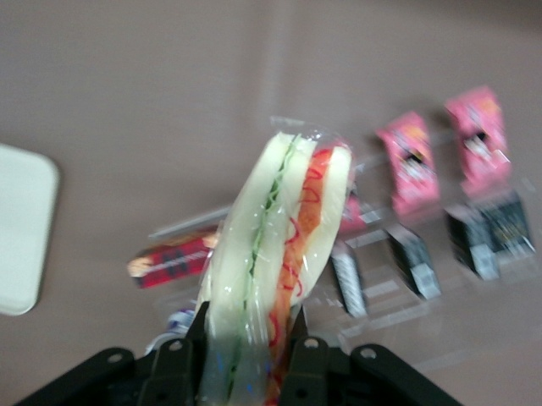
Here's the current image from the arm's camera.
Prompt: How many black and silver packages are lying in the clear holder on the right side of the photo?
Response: Four packages

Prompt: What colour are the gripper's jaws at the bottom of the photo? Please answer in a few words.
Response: Black

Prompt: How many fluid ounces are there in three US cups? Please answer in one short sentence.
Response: There are 24 US fluid ounces in three US cups.

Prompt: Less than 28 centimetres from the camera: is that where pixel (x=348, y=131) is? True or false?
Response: False.

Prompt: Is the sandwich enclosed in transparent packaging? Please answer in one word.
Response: Yes

